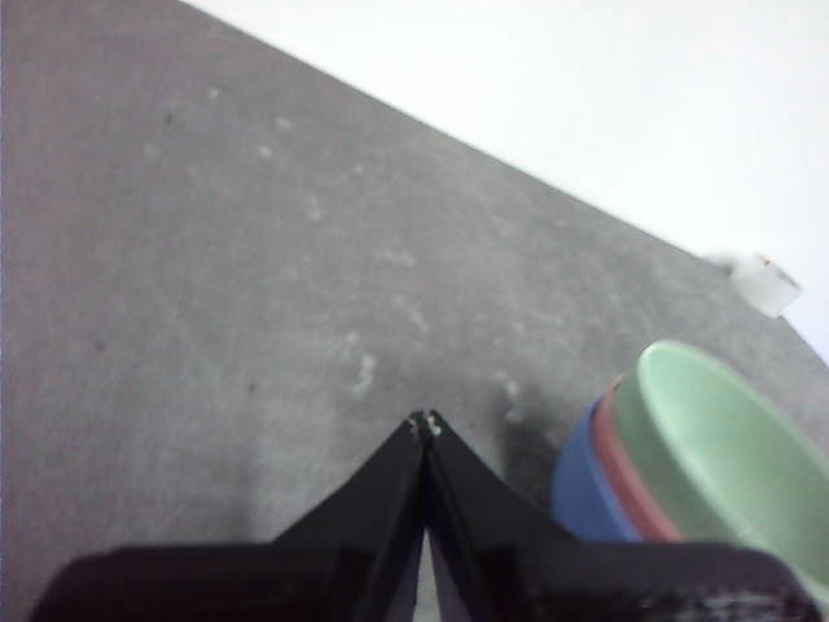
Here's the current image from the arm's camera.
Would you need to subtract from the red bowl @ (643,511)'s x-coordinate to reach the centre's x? Yes
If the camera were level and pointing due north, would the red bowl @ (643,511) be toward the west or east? East
